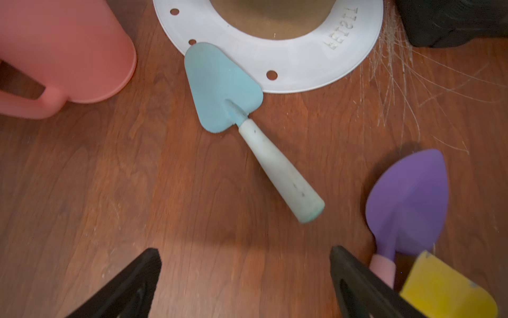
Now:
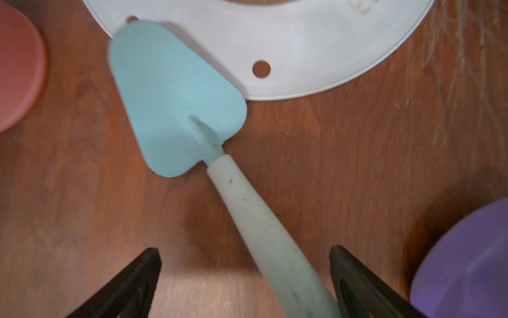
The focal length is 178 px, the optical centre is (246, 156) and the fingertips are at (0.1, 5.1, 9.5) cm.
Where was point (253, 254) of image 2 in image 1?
[267, 169]
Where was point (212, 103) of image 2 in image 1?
[241, 91]
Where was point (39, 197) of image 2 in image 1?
[124, 142]
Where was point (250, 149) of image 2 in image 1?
[264, 121]
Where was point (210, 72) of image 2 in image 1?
[241, 73]
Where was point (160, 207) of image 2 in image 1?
[205, 153]
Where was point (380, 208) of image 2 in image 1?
[346, 162]
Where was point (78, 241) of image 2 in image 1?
[148, 171]
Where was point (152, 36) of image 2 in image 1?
[208, 51]
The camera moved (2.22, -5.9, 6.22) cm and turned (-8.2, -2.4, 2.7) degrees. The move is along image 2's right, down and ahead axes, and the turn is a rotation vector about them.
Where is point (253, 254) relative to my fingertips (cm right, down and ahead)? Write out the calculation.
Match in image 1: (267, 169)
Lens distortion: small
Corrected for the turn = (267, 169) rotated by (8.2, 2.4, -2.7) degrees = (275, 142)
Disparity in y = 142 - 254 = -112 px
Pixels from centre = 142 - 156 = -14 px
Depth = (focal length * move down - pixels from centre * move ahead) / disparity = (178 * (-5.9) - (-14) * 6.22) / (-112) = (-1050.2 - (-87.08)) / (-112) = -963.12 / (-112) = 8.6 cm
Right of the camera: about 0.4 cm
Down from the camera: about 4.4 cm
Offset = (right, down, depth) - fingertips = (0.4, 4.4, 8.6) - (0.1, 5.1, 9.5) = (0.3, -0.7, -0.9) cm
Would closing now pinch that exact spot? yes
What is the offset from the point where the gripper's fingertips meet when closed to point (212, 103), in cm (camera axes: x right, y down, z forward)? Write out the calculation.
Match in image 1: (241, 91)
Lens distortion: small, but non-square pixels can throw off triangulation
Depth by eye: about 11.9 cm
Right of the camera: about -2.3 cm
Down from the camera: about -3.3 cm
Offset = (right, down, depth) - fingertips = (-2.3, -3.3, 11.9) - (0.1, 5.1, 9.5) = (-2.4, -8.4, 2.4) cm
Would closing now pinch that exact spot? no
